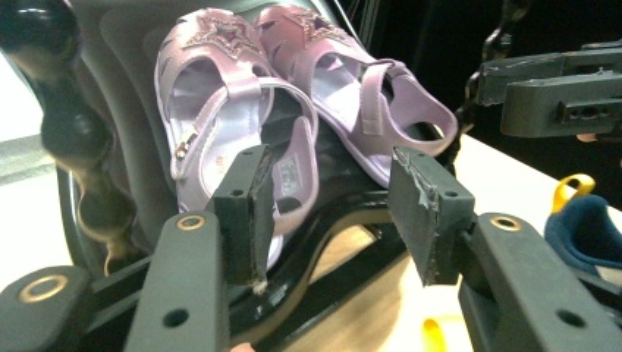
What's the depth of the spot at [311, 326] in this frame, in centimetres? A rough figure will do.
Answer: 25
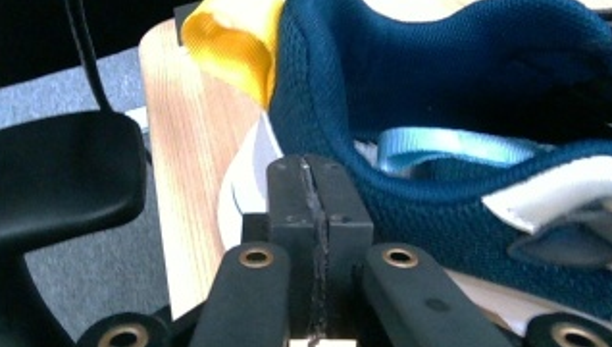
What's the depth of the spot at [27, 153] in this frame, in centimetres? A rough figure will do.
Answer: 24
